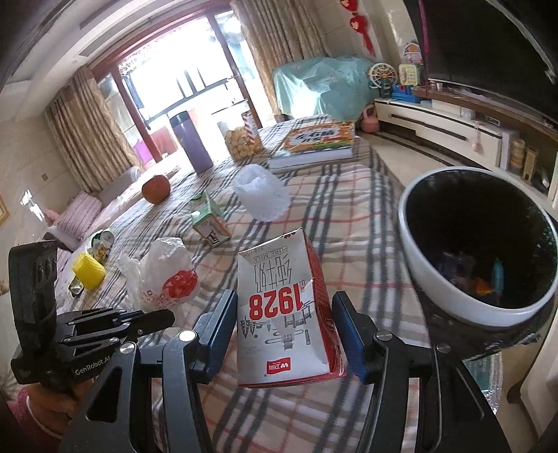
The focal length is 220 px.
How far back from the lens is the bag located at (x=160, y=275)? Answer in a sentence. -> The camera's distance to the bag located at (x=160, y=275) comes out to 14.4cm.
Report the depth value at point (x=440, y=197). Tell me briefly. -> The estimated depth of point (x=440, y=197) from the camera is 21.1cm.
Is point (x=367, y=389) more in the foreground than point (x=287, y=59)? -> yes
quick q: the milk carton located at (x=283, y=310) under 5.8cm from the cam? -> no
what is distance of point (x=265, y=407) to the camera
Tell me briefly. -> The camera depth at point (x=265, y=407) is 12.3cm.
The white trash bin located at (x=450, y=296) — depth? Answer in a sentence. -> The depth of the white trash bin located at (x=450, y=296) is 11.4cm.
